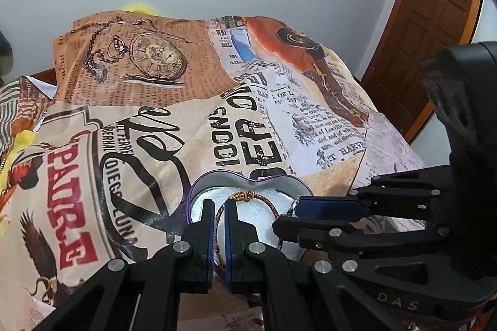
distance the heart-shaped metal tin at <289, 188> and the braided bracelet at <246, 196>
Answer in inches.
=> 1.5
